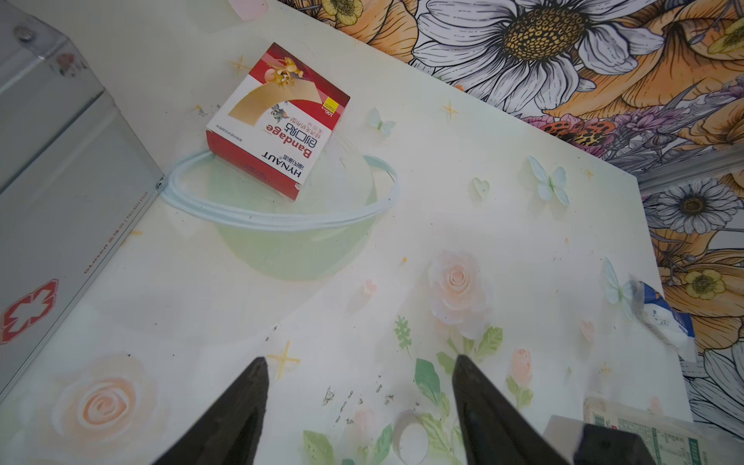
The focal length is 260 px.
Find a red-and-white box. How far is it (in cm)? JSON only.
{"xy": [269, 130], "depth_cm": 27.1}
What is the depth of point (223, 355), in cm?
24.7
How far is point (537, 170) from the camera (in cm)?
50.8
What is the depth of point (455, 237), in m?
0.390
